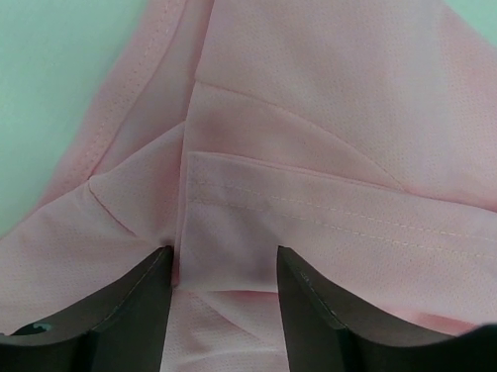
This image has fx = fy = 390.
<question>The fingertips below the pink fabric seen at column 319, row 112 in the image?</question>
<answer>yes</answer>
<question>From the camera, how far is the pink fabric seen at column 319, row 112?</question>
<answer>around 15.6 centimeters</answer>
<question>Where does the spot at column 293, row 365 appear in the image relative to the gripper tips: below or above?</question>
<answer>below</answer>
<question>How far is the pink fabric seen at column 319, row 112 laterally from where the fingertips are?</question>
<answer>right: 3.8 centimeters</answer>
